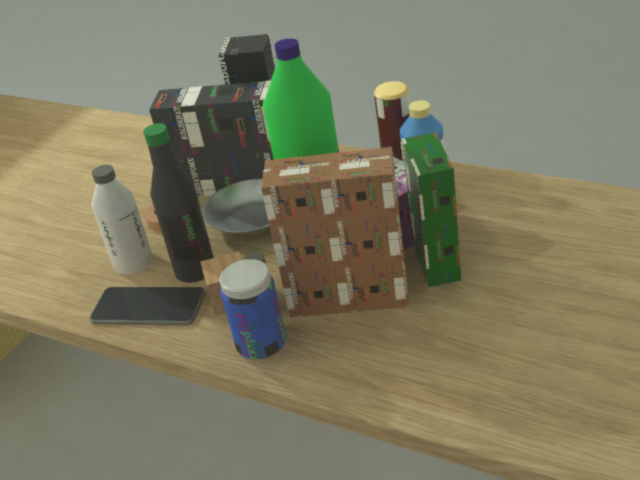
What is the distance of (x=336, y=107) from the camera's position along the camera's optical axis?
290.5cm

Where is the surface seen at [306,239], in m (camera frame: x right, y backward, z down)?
(-0.016, -1.107, -0.001)

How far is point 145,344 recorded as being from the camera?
1.18m

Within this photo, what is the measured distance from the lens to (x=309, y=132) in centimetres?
114.8

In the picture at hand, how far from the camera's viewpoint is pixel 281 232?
1102 millimetres

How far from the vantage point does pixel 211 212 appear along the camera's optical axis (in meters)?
1.38

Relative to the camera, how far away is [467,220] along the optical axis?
129.8 cm

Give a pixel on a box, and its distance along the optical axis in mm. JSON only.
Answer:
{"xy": [432, 208], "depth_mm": 1120}

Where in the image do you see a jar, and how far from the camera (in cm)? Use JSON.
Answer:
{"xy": [252, 309], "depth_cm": 107.5}

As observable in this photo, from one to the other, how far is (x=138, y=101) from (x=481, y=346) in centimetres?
229.6

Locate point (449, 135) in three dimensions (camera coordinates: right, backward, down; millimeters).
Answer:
(380, -2667, -307)

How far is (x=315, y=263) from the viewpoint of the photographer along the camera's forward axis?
1.13 m

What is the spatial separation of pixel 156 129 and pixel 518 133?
166.3cm

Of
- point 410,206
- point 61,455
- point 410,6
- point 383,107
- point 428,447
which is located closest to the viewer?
point 428,447

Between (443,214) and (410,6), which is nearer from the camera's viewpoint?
(443,214)

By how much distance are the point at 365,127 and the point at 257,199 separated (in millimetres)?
1415

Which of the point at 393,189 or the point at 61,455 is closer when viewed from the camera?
the point at 393,189

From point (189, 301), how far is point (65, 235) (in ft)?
1.00

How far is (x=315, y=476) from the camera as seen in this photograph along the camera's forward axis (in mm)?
1737
